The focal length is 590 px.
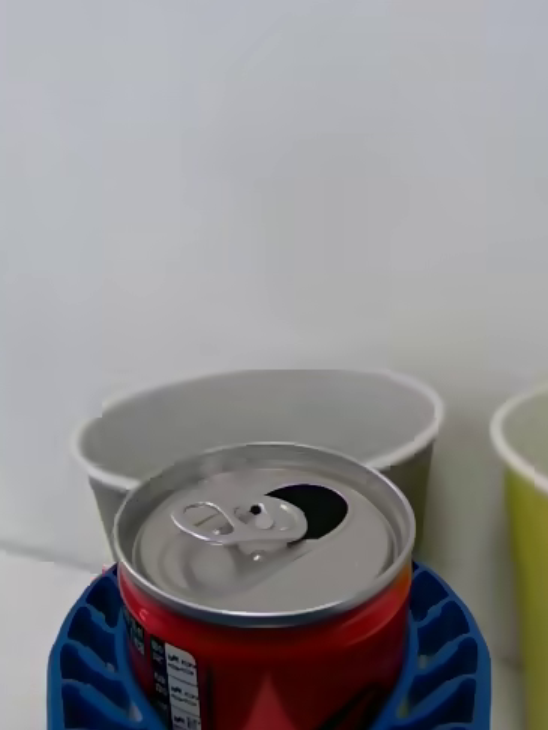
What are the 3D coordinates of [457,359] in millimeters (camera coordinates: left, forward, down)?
(-118, 381, -3)

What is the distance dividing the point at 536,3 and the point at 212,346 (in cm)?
29.3

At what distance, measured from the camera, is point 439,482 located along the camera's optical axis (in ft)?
1.36

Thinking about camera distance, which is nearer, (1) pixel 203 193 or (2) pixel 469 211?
(2) pixel 469 211

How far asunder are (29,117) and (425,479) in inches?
16.03

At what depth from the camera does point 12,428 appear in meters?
0.59

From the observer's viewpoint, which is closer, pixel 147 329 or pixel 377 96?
pixel 377 96

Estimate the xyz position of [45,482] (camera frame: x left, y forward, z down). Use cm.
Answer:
(23.1, 59.2, 12.0)

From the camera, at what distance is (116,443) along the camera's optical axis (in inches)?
14.08

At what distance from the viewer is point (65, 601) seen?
554 millimetres

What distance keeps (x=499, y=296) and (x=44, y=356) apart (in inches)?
15.38

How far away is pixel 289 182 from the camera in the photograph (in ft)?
1.29

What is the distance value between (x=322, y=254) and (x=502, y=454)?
19.3 centimetres

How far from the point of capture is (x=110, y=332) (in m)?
0.49

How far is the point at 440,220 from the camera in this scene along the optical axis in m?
0.36

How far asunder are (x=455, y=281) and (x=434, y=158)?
0.07 m

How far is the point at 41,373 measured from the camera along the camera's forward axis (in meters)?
0.54

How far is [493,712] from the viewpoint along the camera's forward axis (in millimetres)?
394

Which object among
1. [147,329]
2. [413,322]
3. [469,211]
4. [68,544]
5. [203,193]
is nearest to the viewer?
[469,211]

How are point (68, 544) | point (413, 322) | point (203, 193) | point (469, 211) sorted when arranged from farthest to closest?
point (68, 544) → point (203, 193) → point (413, 322) → point (469, 211)

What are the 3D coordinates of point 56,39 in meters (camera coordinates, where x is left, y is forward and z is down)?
(0.163, 0.437, -0.243)

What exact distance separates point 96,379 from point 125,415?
0.522 feet

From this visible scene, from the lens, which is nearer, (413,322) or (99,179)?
(413,322)
